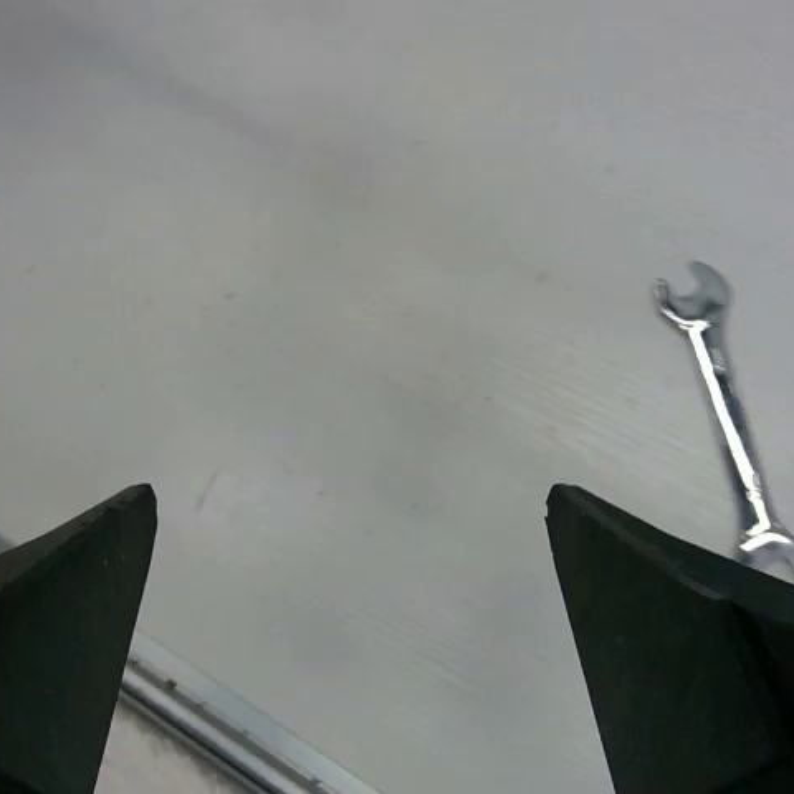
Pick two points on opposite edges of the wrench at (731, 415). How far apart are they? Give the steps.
Physical size: about 12.9 cm
Opposite edges: (692, 293), (778, 559)
Size in pixels = sqrt((778 - 692)^2 + (559 - 293)^2) = 280 px
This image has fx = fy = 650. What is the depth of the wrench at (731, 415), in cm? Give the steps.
Depth = focal length * physical size / size in pixels = 650 * 12.9 / 280 = 29.9 cm
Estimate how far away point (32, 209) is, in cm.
40.1
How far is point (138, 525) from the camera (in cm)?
13.7
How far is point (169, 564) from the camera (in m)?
0.355
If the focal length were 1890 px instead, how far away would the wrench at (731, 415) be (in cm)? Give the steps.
Depth = focal length * physical size / size in pixels = 1890 * 12.9 / 280 = 87.1 cm
